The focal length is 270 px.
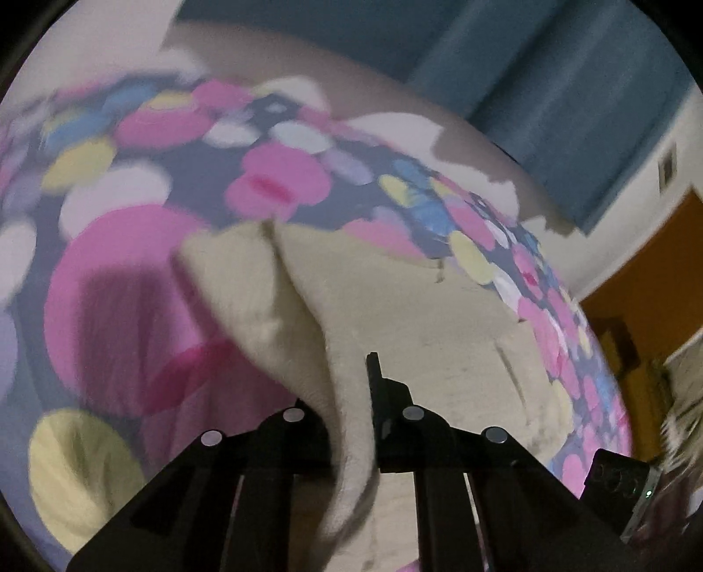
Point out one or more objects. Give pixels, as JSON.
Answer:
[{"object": "garment", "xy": [307, 334]}]

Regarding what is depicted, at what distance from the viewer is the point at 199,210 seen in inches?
8.40

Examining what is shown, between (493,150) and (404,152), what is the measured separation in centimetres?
29.2

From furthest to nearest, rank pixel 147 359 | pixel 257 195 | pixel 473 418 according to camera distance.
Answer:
pixel 257 195 > pixel 473 418 > pixel 147 359

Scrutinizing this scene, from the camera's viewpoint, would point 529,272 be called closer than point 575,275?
Yes

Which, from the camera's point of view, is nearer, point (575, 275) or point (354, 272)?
point (354, 272)

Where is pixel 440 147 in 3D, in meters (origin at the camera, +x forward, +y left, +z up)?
(0.624, -0.237, 0.395)

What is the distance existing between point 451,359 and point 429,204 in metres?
0.316

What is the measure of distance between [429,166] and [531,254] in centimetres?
40.7

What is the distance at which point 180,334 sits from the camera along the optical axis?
0.149m

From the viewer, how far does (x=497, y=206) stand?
83.4 cm

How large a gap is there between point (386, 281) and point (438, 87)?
0.457 meters

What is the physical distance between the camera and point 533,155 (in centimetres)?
56.3

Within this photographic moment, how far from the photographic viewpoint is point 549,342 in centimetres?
42.0

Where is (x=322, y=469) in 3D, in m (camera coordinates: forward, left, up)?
(0.065, 0.009, -0.051)

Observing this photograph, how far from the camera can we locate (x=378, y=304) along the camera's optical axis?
248mm

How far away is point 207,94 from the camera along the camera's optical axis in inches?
13.11

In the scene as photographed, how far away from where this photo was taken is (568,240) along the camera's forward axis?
3.565ft
